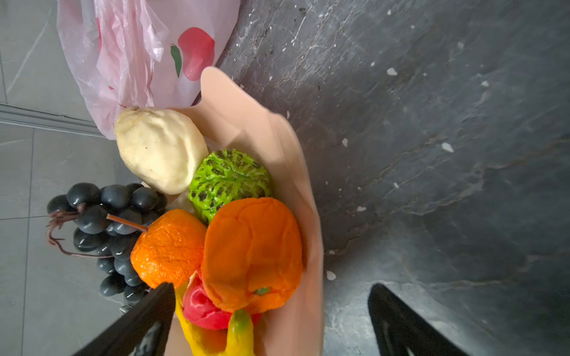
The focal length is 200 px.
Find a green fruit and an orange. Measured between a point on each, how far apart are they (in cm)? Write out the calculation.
Green fruit: pixel (230, 178), depth: about 15.1 cm
Orange: pixel (167, 255), depth: about 13.3 cm
Offset in the image plane: about 6.1 cm
Depth offset = 15.1 - 13.3 = 1.8 cm
Straight-line distance = sqrt(offset in the image plane^2 + depth offset^2) = sqrt(6.1^2 + 1.8^2) = 6.4 cm
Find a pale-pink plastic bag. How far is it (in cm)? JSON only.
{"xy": [121, 39], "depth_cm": 18.0}
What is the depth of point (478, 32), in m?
0.106
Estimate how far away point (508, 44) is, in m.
0.099
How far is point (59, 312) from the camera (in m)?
0.513
